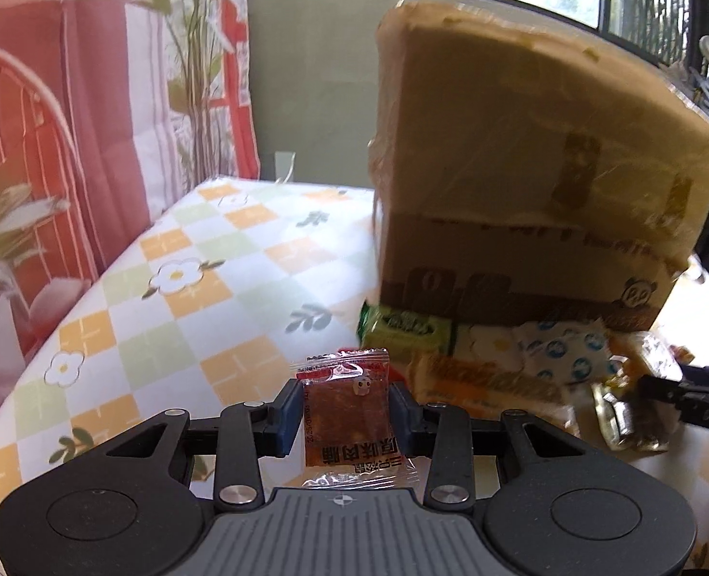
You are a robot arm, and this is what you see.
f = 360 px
If you measured from the camera, would the point at [141, 358] or the point at [597, 459] be closer? Tell me briefly.
The point at [597, 459] is nearer.
Is the separation between the point at [253, 233] and the camera under 670 millimeters?
Yep
I'd like the distance from the camera to the point at [194, 356]. (in mm) Tell me briefly.
Its depth is about 240 millimeters.
depth check: the point at [267, 106] vs the point at [286, 34], which is farther
Tell me briefly.
the point at [267, 106]
